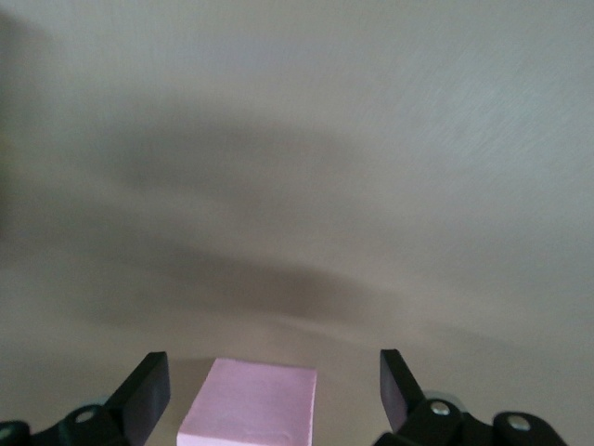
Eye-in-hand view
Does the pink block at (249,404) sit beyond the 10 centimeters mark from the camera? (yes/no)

Yes.

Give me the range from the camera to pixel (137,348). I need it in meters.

0.227 meters.

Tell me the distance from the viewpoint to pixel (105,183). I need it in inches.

7.9 inches.

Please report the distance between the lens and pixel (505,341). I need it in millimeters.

200 millimeters.

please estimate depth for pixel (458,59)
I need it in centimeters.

16.5 centimeters.

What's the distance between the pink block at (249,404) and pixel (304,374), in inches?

1.5 inches.

